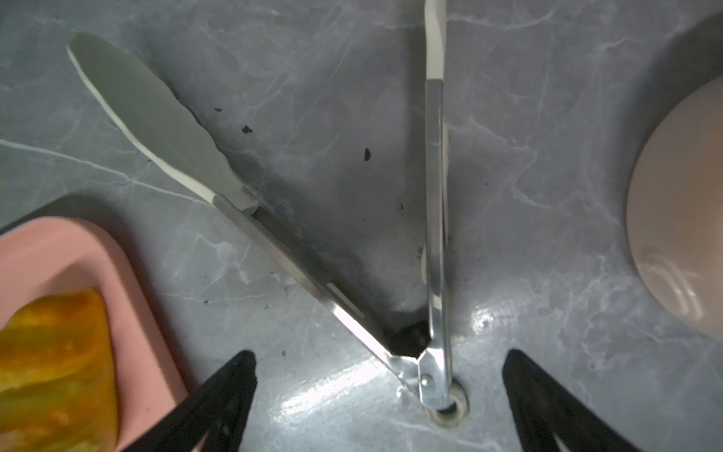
From the lens, pixel [478, 285] is about 0.132 m away.
From where the picture was taken, pixel [177, 394] is about 0.062 m away.
From the viewpoint of this photo, pixel [368, 210] is 0.133 m away.
From the viewpoint of this photo, pixel [637, 251] is 0.121 m away.
